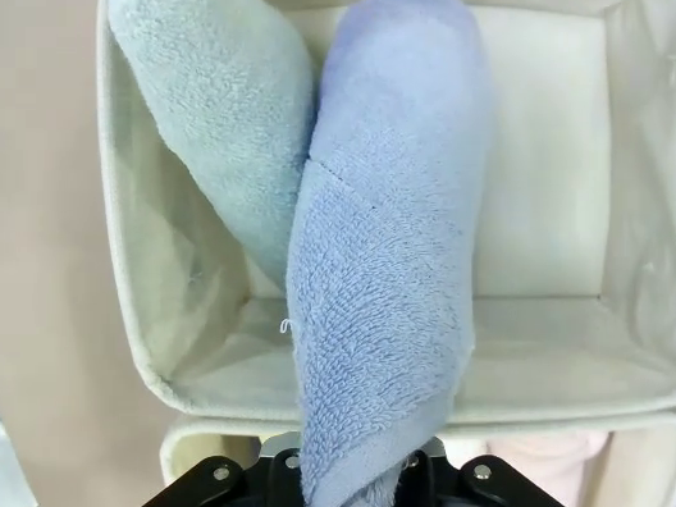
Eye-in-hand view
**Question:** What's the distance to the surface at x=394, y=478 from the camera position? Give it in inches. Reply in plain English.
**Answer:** From the viewpoint of this photo, the surface at x=394, y=478 is 3.6 in away.

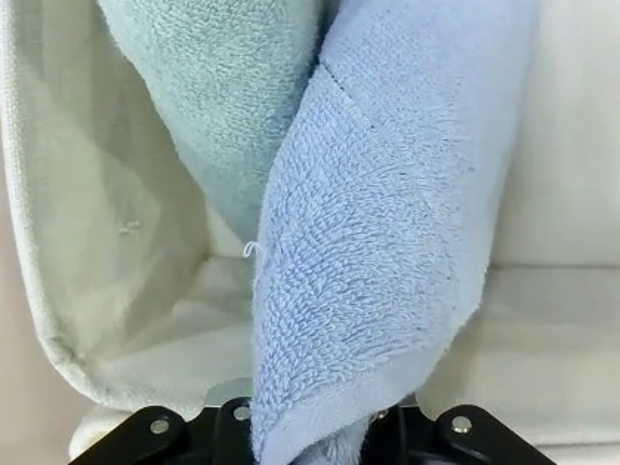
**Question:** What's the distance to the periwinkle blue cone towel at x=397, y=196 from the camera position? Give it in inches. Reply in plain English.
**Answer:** From the viewpoint of this photo, the periwinkle blue cone towel at x=397, y=196 is 4.3 in away.

